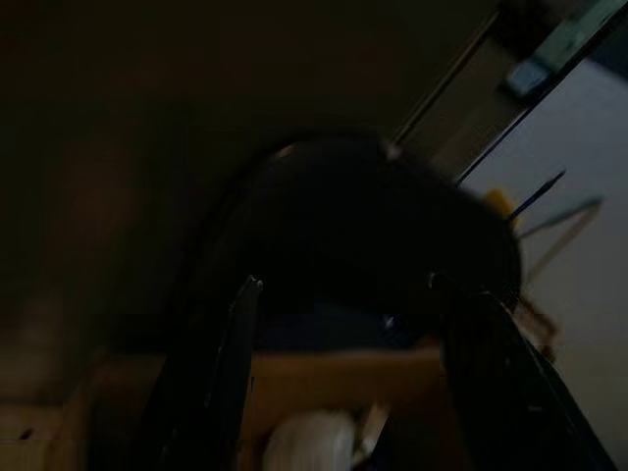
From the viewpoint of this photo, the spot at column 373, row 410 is 47.5 cm away.
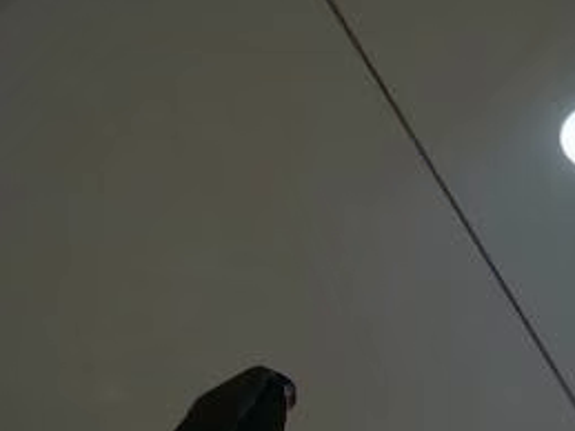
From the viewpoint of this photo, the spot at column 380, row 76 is 68.8 cm away.
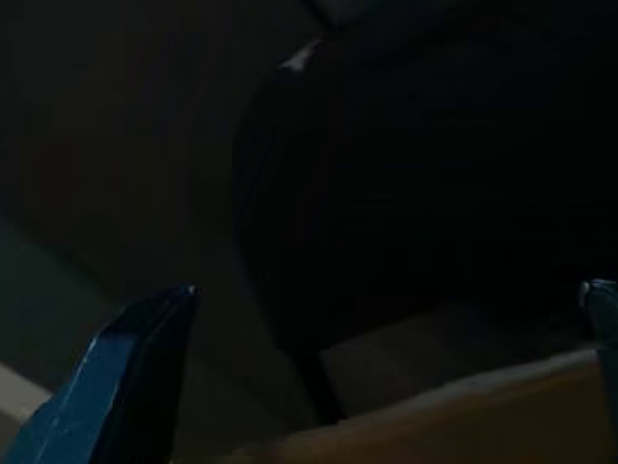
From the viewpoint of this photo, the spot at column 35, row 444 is 7.4 cm away.
